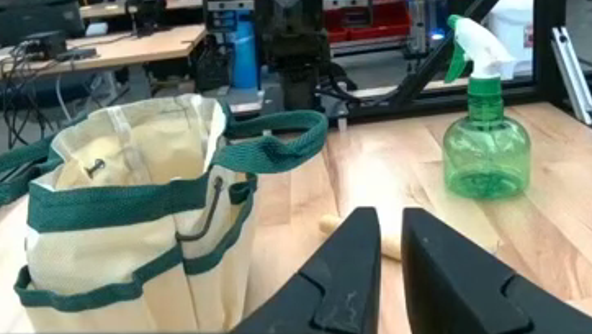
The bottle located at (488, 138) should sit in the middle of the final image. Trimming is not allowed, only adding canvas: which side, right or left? Right.
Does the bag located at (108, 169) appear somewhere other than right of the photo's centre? Yes.
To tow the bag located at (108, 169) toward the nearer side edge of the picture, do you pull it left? Yes.
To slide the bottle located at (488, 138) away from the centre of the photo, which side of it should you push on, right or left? Left.
